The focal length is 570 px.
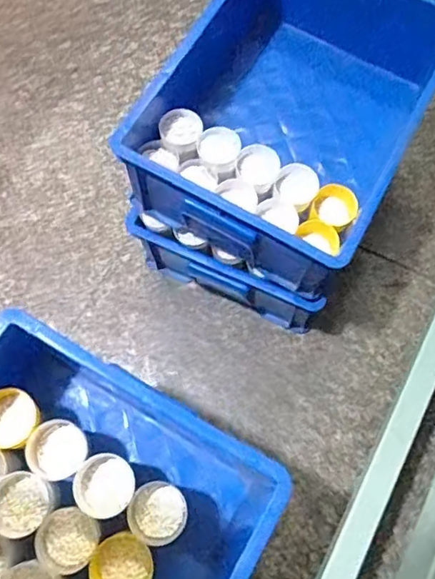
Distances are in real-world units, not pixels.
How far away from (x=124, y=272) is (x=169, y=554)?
1.693ft

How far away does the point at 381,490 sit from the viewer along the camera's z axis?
2.468 feet

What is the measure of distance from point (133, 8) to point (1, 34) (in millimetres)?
297

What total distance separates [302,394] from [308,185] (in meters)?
0.37

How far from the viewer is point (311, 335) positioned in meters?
1.01

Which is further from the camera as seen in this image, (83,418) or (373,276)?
(373,276)

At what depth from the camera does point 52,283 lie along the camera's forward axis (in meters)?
1.06

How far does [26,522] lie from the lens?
0.62 m

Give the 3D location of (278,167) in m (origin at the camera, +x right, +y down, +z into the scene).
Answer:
(0.089, -0.179, 0.821)

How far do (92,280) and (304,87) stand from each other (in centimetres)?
52.0

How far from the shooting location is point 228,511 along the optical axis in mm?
697

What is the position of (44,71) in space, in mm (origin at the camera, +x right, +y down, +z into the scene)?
(-370, -467, 1198)

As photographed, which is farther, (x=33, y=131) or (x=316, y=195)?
(x=33, y=131)

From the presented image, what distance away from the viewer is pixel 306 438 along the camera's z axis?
96.3 cm

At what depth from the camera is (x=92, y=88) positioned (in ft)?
3.91

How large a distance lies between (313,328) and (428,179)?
1.286 ft

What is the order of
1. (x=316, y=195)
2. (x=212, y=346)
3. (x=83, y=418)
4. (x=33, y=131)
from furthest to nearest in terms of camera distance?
(x=33, y=131), (x=212, y=346), (x=316, y=195), (x=83, y=418)

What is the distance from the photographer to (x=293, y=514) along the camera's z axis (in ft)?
3.01

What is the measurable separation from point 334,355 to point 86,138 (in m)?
0.65

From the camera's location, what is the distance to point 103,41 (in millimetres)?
1218

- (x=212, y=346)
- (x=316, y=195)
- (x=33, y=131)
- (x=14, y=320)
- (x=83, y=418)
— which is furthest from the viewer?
(x=33, y=131)

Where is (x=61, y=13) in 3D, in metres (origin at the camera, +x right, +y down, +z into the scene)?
(-0.349, -0.618, 1.251)

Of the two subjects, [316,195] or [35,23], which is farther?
[35,23]
